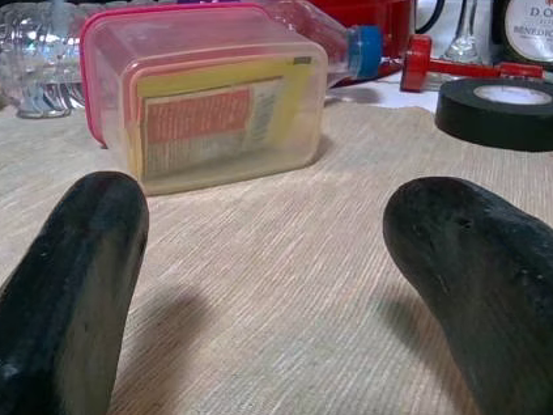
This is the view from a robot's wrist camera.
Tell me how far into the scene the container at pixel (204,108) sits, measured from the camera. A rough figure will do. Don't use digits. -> Twenty centimetres.
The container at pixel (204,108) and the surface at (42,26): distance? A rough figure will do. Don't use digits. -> Fourteen centimetres.
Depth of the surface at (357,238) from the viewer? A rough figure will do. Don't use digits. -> Eighteen centimetres.
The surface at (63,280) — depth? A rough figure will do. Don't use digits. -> Six centimetres.
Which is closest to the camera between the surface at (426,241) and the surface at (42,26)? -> The surface at (426,241).
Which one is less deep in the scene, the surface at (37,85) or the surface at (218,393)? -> The surface at (218,393).
